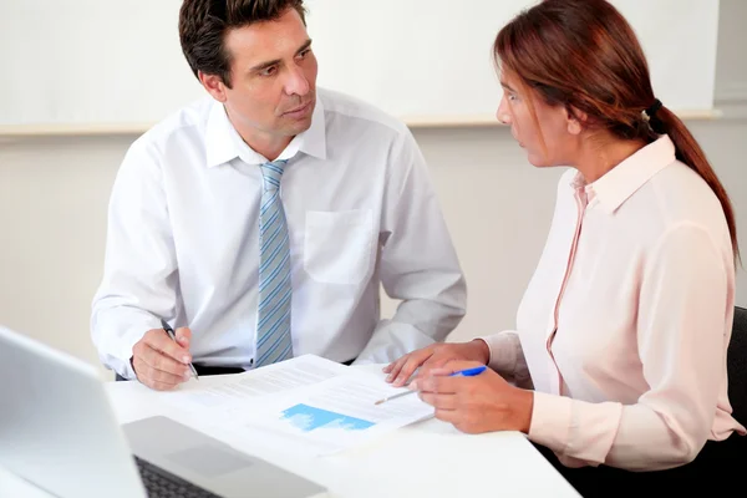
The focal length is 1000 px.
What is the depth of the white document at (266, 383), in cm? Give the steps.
Edge pixels: (169, 405), (343, 365)
Actual size ≈ 28.6 cm
Size in the image = √((343 − 169)² + (405 − 365)²) = 179 px
Distance = focal length × actual size / size in the image = 1000 × 28.6 / 179 = 159.8 cm
